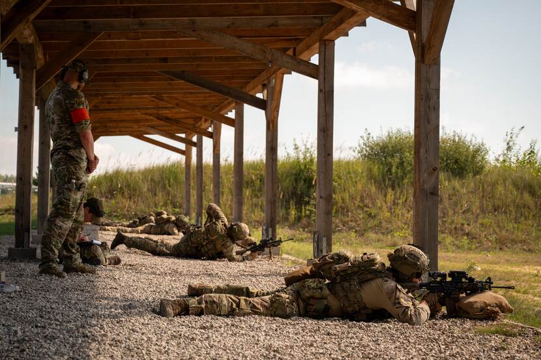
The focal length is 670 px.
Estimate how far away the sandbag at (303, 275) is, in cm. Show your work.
Edge pixels: (284, 280), (319, 272)
Actual size ≈ 32.6 cm
Size in the image = √((319 − 284)² + (280 − 272)²) = 36 px
Depth = focal length × actual size ÷ size in the image = 670 × 32.6 ÷ 36 = 606.7 cm
